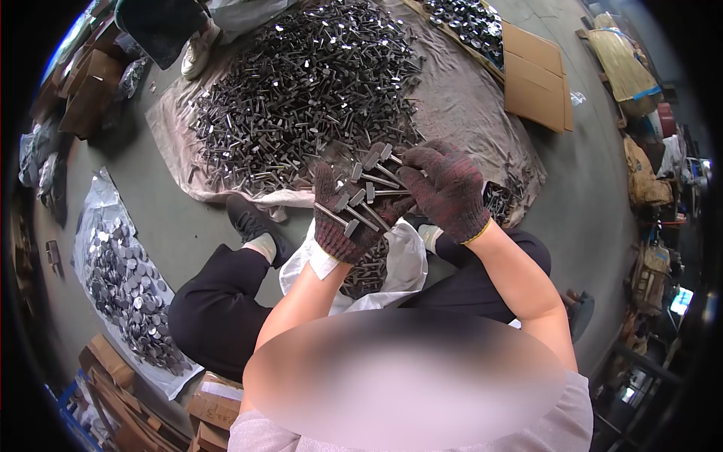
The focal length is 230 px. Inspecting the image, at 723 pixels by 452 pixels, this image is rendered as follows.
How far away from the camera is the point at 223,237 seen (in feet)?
2.108

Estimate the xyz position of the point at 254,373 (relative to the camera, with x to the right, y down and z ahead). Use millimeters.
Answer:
(-161, 207, 258)

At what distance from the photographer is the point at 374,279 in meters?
0.576

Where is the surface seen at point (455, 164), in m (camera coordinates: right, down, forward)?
(0.096, -0.069, 0.225)

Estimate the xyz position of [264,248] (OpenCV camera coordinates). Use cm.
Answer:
(-23.2, 4.5, 49.8)

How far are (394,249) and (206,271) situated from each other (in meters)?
0.355

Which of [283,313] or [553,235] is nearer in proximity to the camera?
[283,313]

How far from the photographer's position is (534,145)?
2.415 feet

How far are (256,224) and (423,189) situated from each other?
1.455 feet

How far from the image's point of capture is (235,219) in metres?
0.552

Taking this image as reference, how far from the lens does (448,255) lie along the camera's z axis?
50.7cm

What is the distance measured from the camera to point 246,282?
363 mm

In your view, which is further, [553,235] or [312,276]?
[553,235]

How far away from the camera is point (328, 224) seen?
0.960 feet

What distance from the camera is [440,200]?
9.48 inches

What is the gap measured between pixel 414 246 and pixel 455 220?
17.3 centimetres

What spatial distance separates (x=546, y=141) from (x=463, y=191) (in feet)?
2.997

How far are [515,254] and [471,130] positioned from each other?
59.7 cm

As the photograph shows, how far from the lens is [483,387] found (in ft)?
0.630

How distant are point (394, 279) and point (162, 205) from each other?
0.760 m
